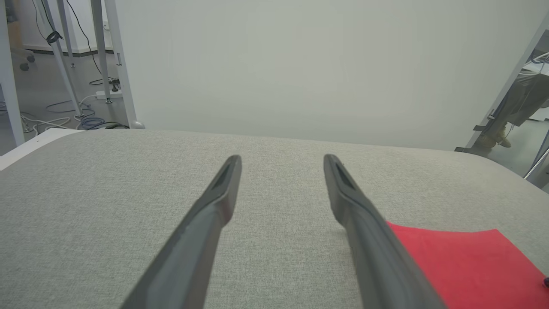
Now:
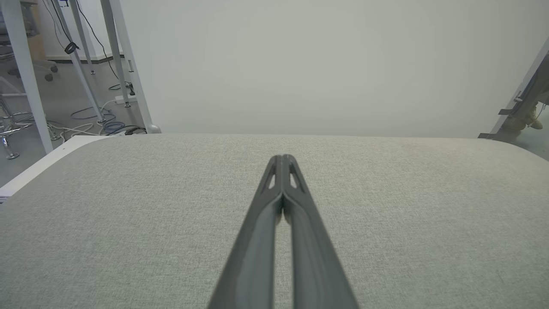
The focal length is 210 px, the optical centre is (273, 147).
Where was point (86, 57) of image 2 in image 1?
[68, 49]
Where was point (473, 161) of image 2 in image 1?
[451, 170]
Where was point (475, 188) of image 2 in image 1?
[454, 194]
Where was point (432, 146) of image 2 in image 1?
[414, 155]
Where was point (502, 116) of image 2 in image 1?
[476, 131]
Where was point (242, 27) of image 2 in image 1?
[238, 30]
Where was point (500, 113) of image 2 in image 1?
[474, 129]
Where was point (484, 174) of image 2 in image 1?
[461, 182]
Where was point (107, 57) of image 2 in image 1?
[91, 50]
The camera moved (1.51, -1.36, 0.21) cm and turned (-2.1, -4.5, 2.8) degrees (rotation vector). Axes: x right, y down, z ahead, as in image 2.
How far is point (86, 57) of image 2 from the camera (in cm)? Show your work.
Match in image 1: (68, 49)
Lens distortion: too large to triangulate
Depth ≈ 215.2 cm
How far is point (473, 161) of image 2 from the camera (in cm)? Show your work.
Match in image 1: (451, 170)
Lens distortion: too large to triangulate
Depth ≈ 40.5 cm
